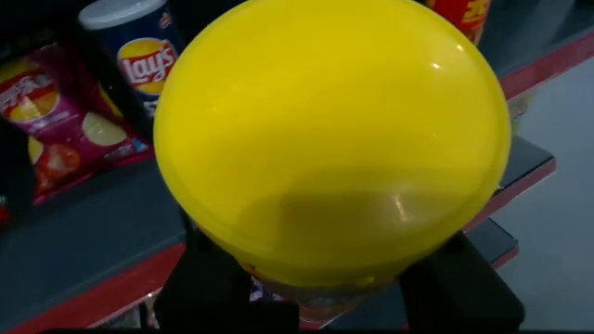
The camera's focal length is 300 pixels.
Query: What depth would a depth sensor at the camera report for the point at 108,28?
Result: Around 9 inches.
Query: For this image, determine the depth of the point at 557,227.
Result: Around 48 inches.
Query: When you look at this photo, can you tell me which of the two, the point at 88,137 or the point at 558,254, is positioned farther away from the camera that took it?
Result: The point at 558,254.
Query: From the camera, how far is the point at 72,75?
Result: Around 16 inches.
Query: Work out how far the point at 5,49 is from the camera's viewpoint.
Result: Around 15 inches.
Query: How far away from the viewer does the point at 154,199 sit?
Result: Around 15 inches.
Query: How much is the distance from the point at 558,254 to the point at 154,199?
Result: Around 56 inches.
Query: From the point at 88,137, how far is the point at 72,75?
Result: Around 4 inches.
